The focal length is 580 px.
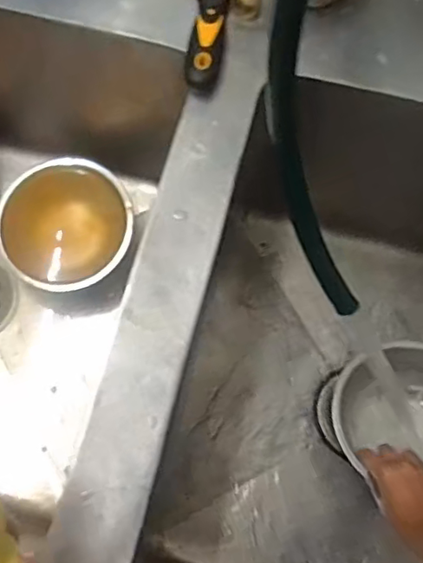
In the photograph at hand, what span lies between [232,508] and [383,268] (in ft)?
1.181

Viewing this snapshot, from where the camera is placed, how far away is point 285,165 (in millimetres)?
479

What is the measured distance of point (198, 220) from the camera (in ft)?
1.553

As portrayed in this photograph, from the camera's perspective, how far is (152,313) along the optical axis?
45.4 centimetres

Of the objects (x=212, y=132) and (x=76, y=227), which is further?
(x=76, y=227)

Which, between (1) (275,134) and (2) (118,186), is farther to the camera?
(2) (118,186)

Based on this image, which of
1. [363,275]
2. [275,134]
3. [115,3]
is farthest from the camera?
[363,275]

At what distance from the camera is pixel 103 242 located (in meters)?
0.752

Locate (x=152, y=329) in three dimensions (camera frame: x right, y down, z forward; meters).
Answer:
(-0.047, 0.037, 0.450)

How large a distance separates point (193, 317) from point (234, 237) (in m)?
0.345

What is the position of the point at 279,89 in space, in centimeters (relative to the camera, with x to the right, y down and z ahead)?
(4.8, -14.1, 43.1)

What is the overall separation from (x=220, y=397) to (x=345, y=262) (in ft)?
0.793

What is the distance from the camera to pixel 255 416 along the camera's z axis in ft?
2.437

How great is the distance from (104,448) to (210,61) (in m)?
0.323

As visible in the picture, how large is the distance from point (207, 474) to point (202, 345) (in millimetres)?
154

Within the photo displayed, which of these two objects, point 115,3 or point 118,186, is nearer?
point 115,3

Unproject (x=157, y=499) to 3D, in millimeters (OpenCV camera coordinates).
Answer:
(-65, 252, 686)

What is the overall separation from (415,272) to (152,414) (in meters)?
0.496

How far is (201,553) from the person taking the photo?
2.213 feet

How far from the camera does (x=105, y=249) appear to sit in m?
0.754

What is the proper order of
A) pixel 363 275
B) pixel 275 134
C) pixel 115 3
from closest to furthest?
pixel 275 134
pixel 115 3
pixel 363 275

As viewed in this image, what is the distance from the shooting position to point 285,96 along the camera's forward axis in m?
0.436

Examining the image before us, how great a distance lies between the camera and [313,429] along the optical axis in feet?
2.445
